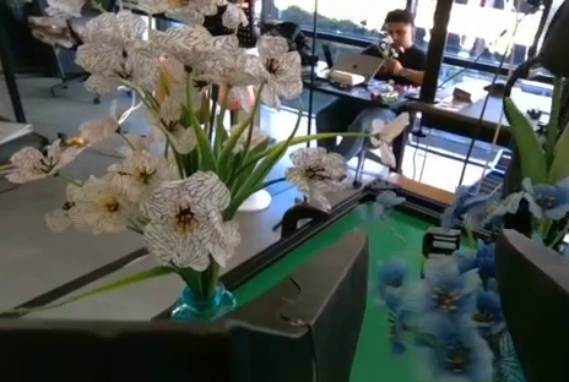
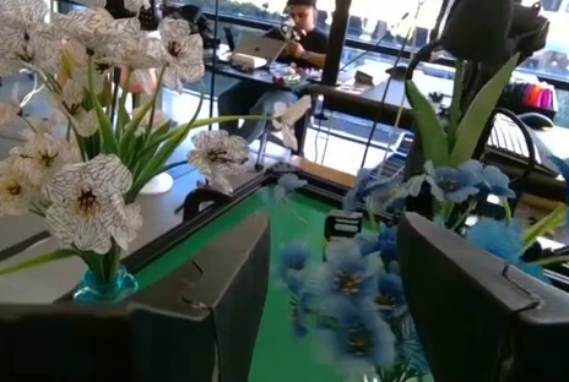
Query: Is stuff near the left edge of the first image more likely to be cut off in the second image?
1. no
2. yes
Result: 2
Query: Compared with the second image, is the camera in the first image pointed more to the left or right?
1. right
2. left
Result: 2
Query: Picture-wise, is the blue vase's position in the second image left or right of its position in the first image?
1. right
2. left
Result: 2
